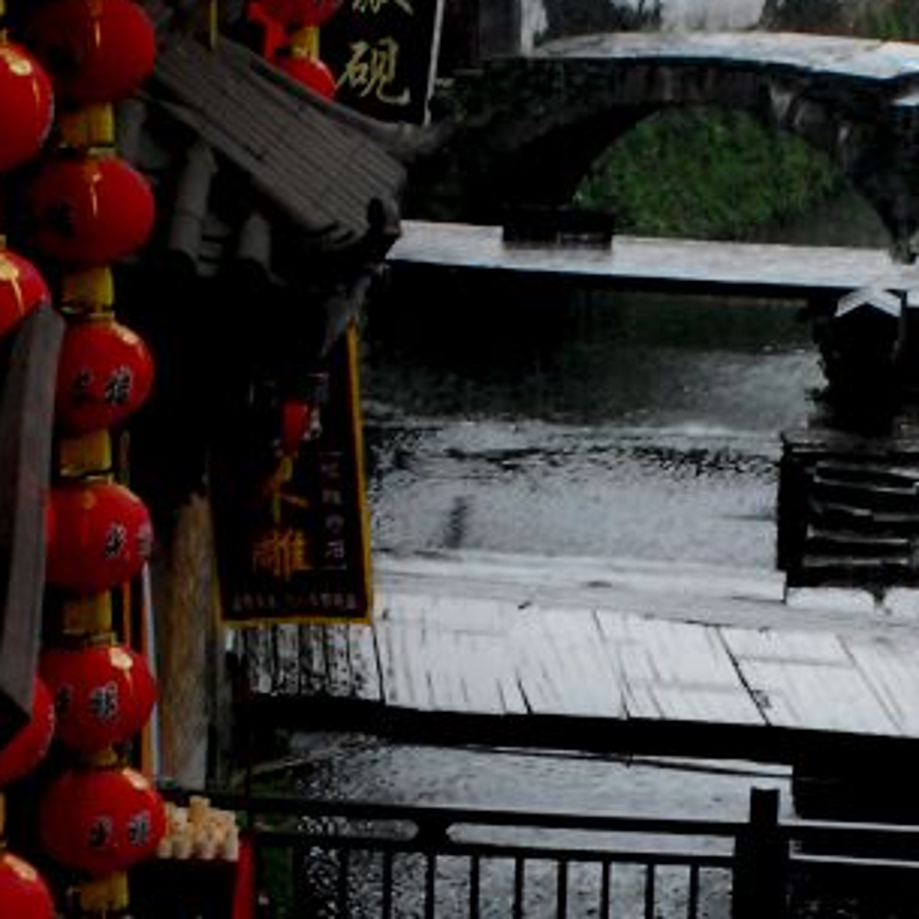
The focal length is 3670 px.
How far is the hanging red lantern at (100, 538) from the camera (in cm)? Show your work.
Endpoints: (100, 482), (100, 594)
Physical size ≈ 23.9 cm
Apparent size = 594 - 482 = 112 px
Depth = focal length × physical size / apparent size = 3670 × 23.9 / 112 = 783.2 cm
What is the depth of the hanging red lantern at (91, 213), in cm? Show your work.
Endpoints: (27, 212), (156, 212)
Physical size ≈ 29.5 cm
Apparent size = 156 - 27 = 129 px
Depth = focal length × physical size / apparent size = 3670 × 29.5 / 129 = 839.3 cm
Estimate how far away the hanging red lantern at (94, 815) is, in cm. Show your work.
Endpoints: (36, 822), (166, 822)
Physical size ≈ 29.3 cm
Apparent size = 166 - 36 = 130 px
Depth = focal length × physical size / apparent size = 3670 × 29.3 / 130 = 827.2 cm
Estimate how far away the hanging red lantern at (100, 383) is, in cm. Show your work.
Endpoints: (105, 316), (105, 431)
Physical size ≈ 25.0 cm
Apparent size = 431 - 316 = 115 px
Depth = focal length × physical size / apparent size = 3670 × 25.0 / 115 = 797.8 cm
